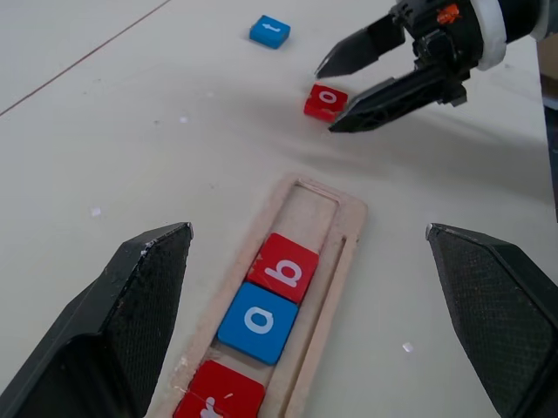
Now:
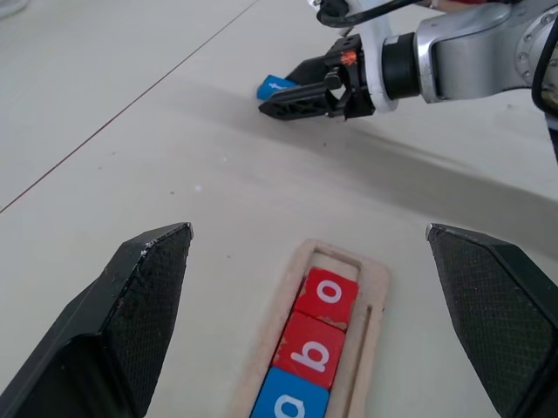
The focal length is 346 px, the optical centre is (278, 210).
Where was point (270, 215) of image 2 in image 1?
[254, 149]
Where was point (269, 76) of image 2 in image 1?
[263, 16]
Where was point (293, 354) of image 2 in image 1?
[267, 269]
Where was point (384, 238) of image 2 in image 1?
[365, 177]
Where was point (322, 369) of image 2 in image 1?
[293, 285]
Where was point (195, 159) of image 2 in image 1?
[182, 92]
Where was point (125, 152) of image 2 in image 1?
[111, 80]
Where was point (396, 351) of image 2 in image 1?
[366, 278]
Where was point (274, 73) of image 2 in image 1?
[268, 14]
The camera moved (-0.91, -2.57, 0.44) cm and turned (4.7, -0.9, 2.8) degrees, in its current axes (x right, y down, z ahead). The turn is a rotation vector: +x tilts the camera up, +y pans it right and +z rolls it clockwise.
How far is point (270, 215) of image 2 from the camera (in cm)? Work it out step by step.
In image 1: (254, 149)
Lens distortion: small
Corrected for the turn = (254, 149) rotated by (-4.7, 0.9, -2.8) degrees = (257, 179)
Parallax in y = 179 − 215 = -36 px
Pixels from centre = 179 − 210 = -31 px
Depth = (focal length × move down − pixels from centre × move ahead) ÷ parallax = (346 × (-2.57) − (-31) × 0.44) ÷ (-36) = (-889.22 − (-13.64)) ÷ (-36) = -875.58 ÷ (-36) = 24.3 cm
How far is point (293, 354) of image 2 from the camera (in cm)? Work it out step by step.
In image 1: (267, 269)
Lens distortion: small
Corrected for the turn = (267, 269) rotated by (-4.7, 0.9, -2.8) degrees = (276, 299)
Parallax in y = 299 − 354 = -55 px
Pixels from centre = 299 − 210 = 89 px
Depth = (focal length × move down − pixels from centre × move ahead) ÷ parallax = (346 × (-2.57) − 89 × 0.44) ÷ (-55) = (-889.22 − 39.16) ÷ (-55) = -928.38 ÷ (-55) = 16.9 cm
